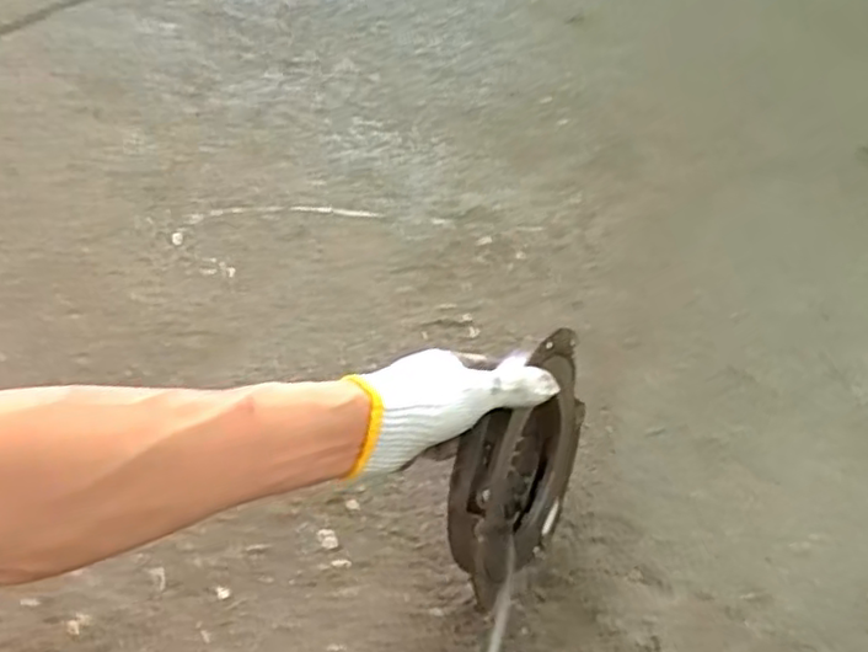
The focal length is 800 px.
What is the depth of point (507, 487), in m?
0.623
